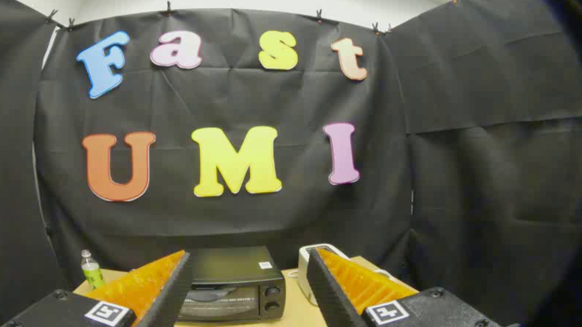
<question>What's the range from the camera to the black toaster oven near column 234, row 288?</question>
<answer>0.475 m</answer>
<question>What's the range from the camera to the small green bottle near column 91, row 270?</question>
<answer>0.454 m</answer>
<question>What's the range from the camera to the surface at column 98, row 227?</question>
<answer>0.688 m</answer>
<question>What's the range from the camera to the surface at column 437, row 133?</question>
<answer>1.035 m</answer>
<question>What's the range from the camera to the surface at column 113, row 212?</question>
<answer>0.724 m</answer>
<question>What's the range from the camera to the surface at column 169, row 58?</question>
<answer>0.882 m</answer>
<question>Please estimate how far the black toaster oven near column 234, row 288 lies from the small green bottle near column 91, row 270.</question>
<answer>0.446 m</answer>
<question>For this image, determine the depth of the surface at column 256, row 137.</question>
<answer>0.986 m</answer>
